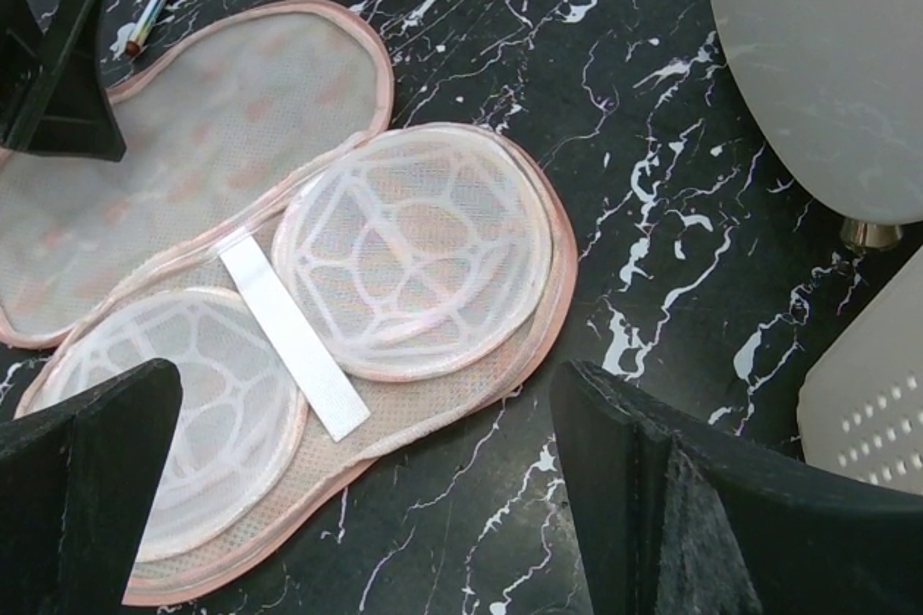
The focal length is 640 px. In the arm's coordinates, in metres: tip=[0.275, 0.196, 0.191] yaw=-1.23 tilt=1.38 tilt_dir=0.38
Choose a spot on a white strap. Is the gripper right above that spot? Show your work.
White strap: at (339, 408)
Spot straight below the gripper: (458, 506)
Gap right in the image ≈ -0.054 m
Gap up in the image ≈ 0.047 m
Image right, in the arm's axes = (cos(yaw), sin(yaw)) = (cos(-1.23), sin(-1.23)) = (0.334, -0.942)
Image up, in the arm's axes = (-sin(yaw), cos(yaw)) = (0.942, 0.334)
Move = gap right * image right + gap up * image up = -0.054 * (0.334, -0.942) + 0.047 * (0.942, 0.334) = (0.026, 0.067) m
New position = tip + move = (0.275, 0.196) + (0.026, 0.067) = (0.301, 0.263) m
Length of the move = sqrt(0.026^2 + 0.067^2) = 0.072 m
Lined up (within 0.02 m)? 0.072 >= 0.02, so no
